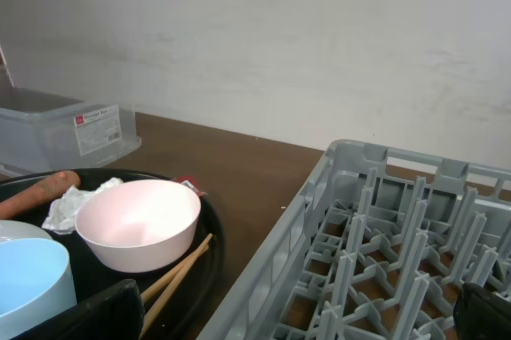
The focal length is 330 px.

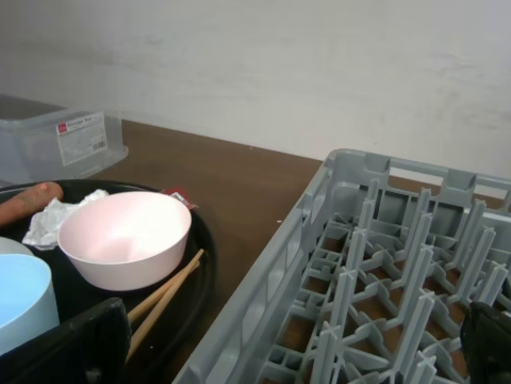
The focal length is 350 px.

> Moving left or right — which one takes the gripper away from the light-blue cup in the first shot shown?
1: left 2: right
2
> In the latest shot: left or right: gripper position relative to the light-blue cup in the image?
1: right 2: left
1
